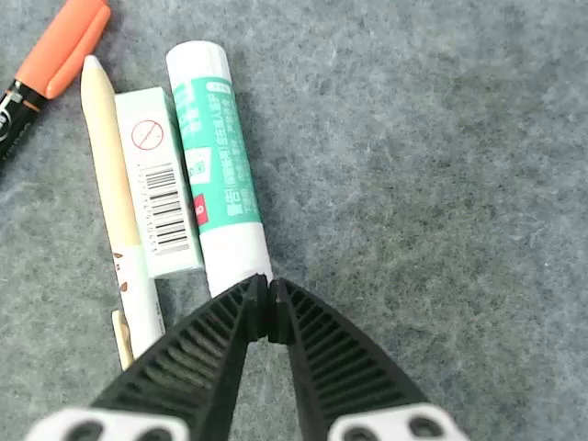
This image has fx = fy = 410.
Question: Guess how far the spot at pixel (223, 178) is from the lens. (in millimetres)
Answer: Around 125 mm.

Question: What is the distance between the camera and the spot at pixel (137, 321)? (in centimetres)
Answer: I'd say 12.9 cm.

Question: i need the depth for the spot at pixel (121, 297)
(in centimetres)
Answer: Roughly 13.8 cm.

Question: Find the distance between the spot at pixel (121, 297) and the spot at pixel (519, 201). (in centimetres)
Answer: Estimated: 13.8 cm.

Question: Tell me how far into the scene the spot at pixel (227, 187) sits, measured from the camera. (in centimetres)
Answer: Roughly 12.5 cm.

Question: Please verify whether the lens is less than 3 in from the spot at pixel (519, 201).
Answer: No

